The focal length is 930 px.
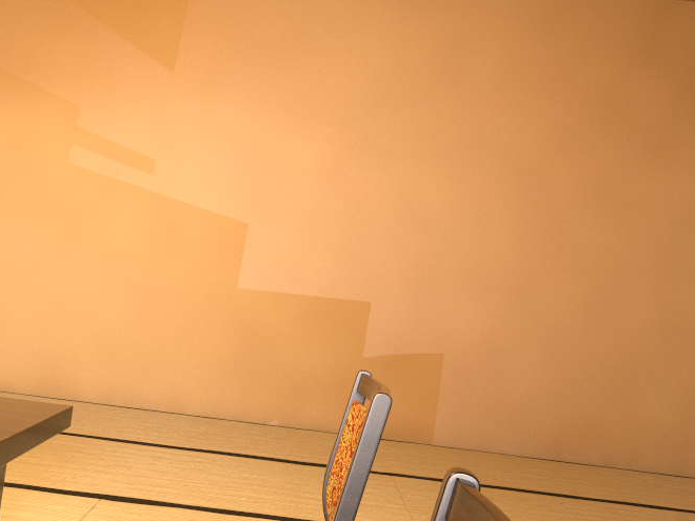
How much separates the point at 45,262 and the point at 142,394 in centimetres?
85

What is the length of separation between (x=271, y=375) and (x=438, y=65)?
1851mm

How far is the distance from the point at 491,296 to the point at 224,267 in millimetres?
1399

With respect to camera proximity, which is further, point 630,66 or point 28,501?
point 630,66

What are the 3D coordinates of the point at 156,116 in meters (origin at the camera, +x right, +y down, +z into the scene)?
(-1.00, -0.76, 4.86)

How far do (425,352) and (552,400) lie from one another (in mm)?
702

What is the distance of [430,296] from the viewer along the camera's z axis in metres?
4.90

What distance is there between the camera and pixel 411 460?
4293mm

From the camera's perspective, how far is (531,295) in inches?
194

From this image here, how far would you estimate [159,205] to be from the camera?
15.9ft

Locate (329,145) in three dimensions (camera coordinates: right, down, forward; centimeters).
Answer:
(-10, -60, 490)

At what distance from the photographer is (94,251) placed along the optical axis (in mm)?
4819

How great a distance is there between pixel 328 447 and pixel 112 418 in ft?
3.36

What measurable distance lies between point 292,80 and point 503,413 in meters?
2.06

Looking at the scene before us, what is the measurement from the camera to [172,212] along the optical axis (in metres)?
4.85

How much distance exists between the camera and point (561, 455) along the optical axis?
4901 mm

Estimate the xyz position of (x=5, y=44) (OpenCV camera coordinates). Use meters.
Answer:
(-1.80, -1.14, 4.83)

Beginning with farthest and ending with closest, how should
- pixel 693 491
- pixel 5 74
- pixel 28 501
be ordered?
pixel 5 74 > pixel 693 491 > pixel 28 501

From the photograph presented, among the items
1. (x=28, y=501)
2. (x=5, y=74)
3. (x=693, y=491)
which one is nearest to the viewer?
(x=28, y=501)

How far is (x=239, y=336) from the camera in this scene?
4839 mm

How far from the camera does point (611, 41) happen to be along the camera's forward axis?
16.4 feet

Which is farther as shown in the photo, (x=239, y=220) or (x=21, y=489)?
(x=239, y=220)

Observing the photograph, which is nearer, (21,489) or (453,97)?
(21,489)
